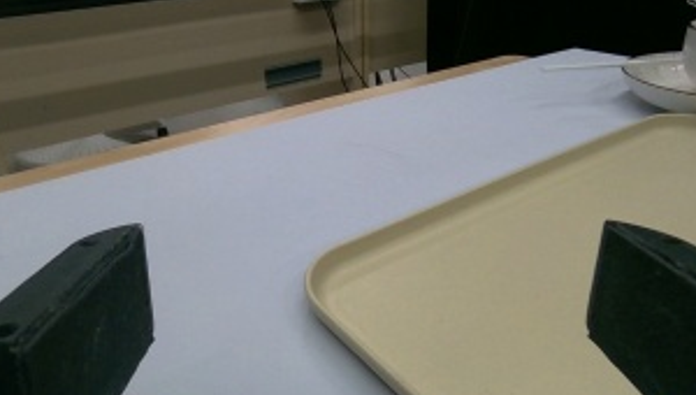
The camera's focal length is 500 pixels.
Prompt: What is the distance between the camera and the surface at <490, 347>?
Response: 21.1 centimetres.

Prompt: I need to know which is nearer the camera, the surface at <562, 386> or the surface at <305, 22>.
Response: The surface at <562, 386>.

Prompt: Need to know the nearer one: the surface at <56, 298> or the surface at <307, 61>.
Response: The surface at <56, 298>.

